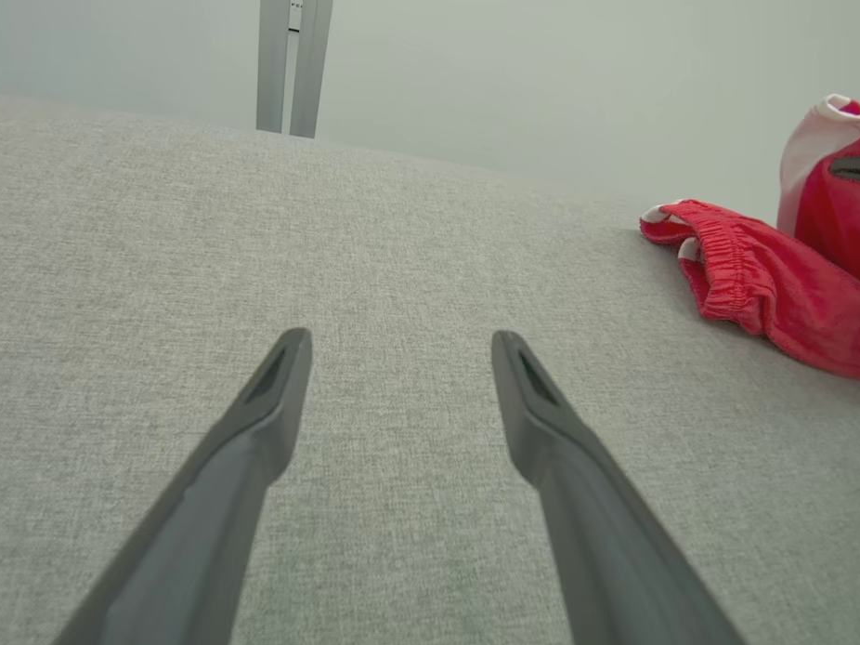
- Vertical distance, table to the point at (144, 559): 7.7 centimetres
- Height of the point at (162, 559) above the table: 7.6 centimetres
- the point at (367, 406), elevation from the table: 0.0 centimetres
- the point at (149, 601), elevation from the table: 7.6 centimetres
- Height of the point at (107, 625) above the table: 7.8 centimetres
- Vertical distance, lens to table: 14.6 centimetres
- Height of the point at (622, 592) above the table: 9.2 centimetres
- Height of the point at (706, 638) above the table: 9.6 centimetres
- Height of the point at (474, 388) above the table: 0.0 centimetres
